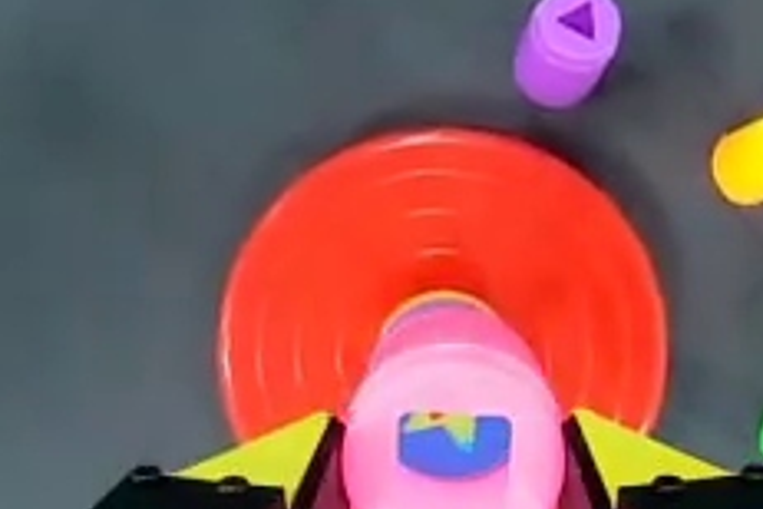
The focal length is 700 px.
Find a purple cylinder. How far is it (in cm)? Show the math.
Pixel: (569, 34)
Edge pixels: (525, 22), (606, 68)
Apparent size = √((606 - 525)² + (68 - 22)²) = 93 px
True size ≈ 3.2 cm
Distance from the camera = focal length × true size / apparent size = 700 × 3.2 / 93 = 24.1 cm
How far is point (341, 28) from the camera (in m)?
0.286
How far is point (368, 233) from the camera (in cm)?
24.9
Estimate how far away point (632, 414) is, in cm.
24.3
